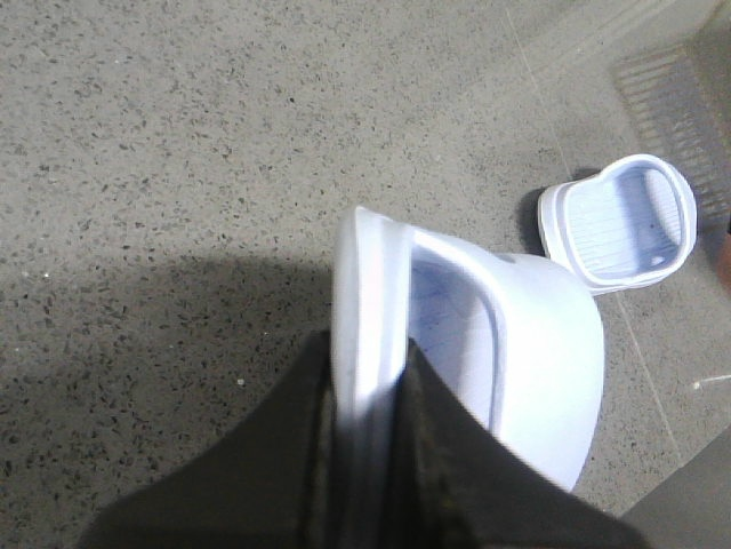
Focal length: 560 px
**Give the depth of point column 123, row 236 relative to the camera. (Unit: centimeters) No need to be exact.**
Maybe 22 centimeters.

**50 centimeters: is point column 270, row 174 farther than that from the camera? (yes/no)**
No

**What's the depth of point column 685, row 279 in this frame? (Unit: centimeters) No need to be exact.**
The depth is 53 centimeters.

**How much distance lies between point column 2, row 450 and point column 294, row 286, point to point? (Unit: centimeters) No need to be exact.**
Just about 13 centimeters.

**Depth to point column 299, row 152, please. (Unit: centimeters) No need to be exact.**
30 centimeters.

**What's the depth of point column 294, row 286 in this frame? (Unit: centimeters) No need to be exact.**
Maybe 27 centimeters.

